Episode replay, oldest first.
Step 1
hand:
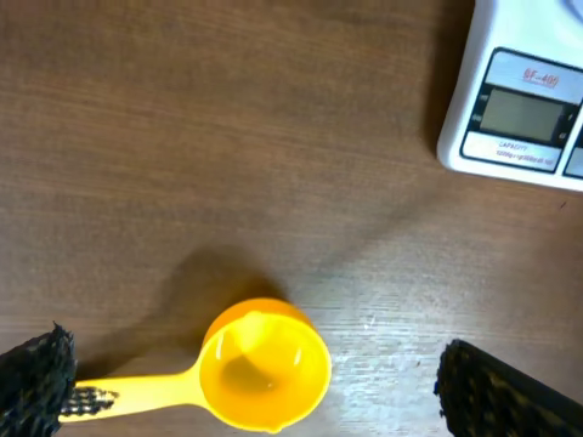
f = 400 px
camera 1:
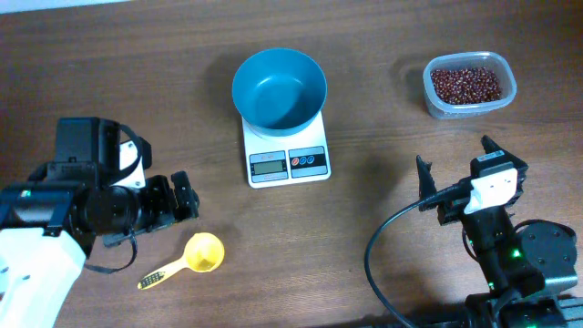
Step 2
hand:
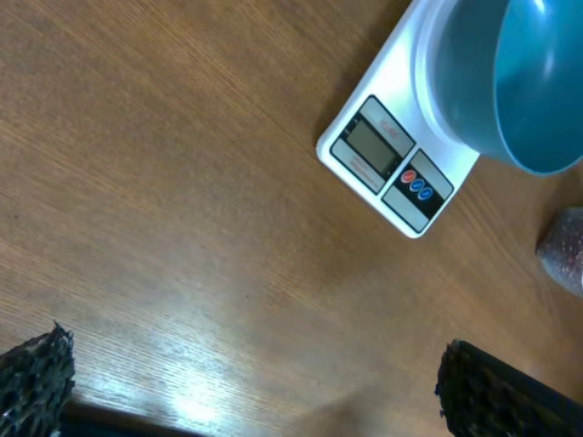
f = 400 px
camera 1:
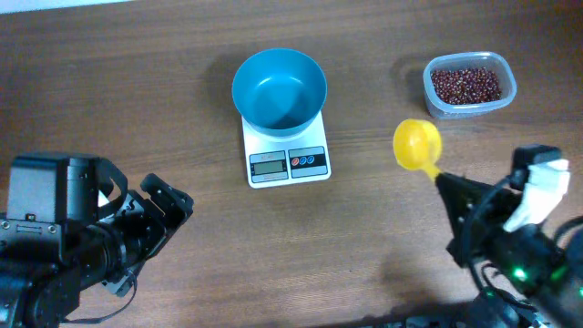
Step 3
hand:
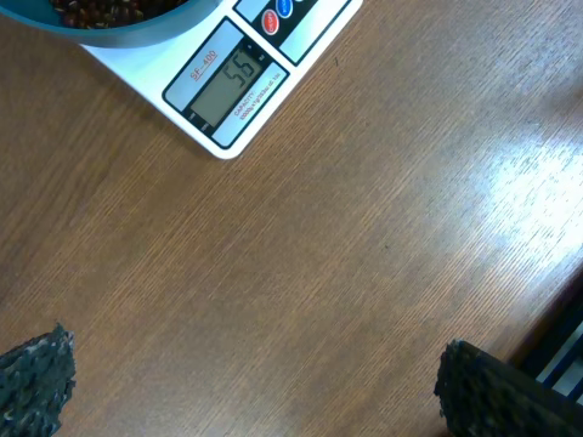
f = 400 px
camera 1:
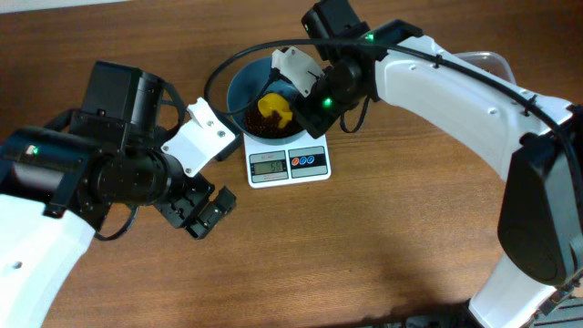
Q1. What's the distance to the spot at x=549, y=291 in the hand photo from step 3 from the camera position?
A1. 12.1 inches

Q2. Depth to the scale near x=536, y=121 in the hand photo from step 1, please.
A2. 8.7 inches

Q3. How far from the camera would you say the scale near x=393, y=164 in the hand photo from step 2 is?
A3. 13.5 inches

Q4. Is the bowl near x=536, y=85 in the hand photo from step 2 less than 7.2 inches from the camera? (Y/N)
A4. N

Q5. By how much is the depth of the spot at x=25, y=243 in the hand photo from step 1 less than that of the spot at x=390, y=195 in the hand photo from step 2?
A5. 7.1 inches

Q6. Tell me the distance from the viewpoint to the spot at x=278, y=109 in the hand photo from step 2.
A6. 11.5 inches

